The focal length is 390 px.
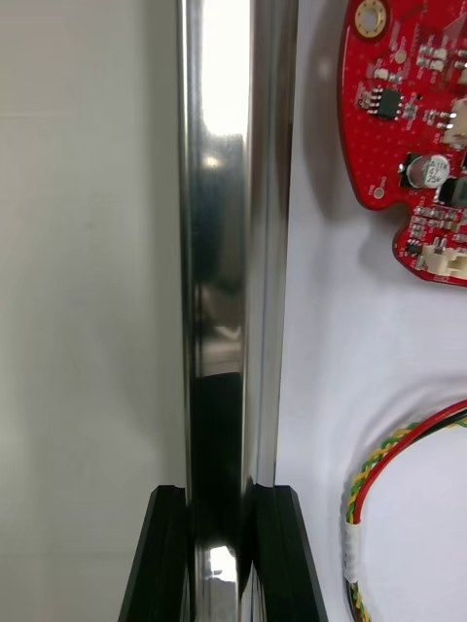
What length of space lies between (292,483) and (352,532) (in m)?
0.029

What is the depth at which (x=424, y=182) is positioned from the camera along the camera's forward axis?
3.31 inches

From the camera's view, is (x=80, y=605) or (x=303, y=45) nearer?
(x=303, y=45)

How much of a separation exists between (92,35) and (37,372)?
8.8 cm

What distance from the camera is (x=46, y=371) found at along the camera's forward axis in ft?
0.361

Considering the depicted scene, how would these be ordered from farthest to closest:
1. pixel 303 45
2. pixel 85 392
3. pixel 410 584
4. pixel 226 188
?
pixel 410 584 → pixel 85 392 → pixel 303 45 → pixel 226 188

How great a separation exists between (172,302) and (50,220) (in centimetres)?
3.8

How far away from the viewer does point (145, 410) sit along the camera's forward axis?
0.373 feet

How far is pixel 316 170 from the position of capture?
0.312ft

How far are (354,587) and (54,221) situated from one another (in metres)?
0.154

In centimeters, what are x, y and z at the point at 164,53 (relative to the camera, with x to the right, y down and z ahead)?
(-1.4, -5.9, 8.7)

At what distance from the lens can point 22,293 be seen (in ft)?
0.339

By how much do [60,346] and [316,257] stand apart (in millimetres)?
75

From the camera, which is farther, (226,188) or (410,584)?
(410,584)

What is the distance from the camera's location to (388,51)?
0.078 metres

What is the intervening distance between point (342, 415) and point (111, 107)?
4.08 inches

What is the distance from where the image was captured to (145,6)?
0.085 m

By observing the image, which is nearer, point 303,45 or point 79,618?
point 303,45

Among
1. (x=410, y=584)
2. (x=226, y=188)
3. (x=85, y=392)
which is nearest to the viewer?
(x=226, y=188)

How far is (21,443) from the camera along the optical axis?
117 millimetres

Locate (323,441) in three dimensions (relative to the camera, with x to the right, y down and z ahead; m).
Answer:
(0.030, 0.040, 0.116)

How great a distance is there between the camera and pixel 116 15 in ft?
0.279

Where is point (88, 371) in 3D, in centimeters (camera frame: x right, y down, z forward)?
(-3.9, 1.8, 11.0)
